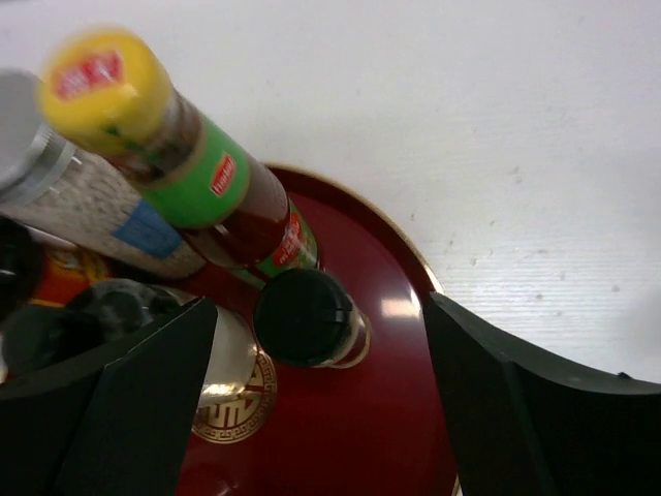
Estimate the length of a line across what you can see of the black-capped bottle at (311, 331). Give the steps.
Actual size ≈ 3.8 cm
Edge pixels: (310, 367), (313, 270)
Size in the image = √((313 - 310)² + (367 - 270)²) = 97 px
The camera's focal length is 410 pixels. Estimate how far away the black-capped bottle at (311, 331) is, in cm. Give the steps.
Depth = focal length × actual size / size in the image = 410 × 3.8 / 97 = 16.1 cm
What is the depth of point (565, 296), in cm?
25.0
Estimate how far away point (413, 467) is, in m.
0.233
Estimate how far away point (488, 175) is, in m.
0.280
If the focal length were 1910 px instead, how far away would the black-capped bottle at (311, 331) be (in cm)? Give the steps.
Depth = focal length × actual size / size in the image = 1910 × 3.8 / 97 = 74.8 cm
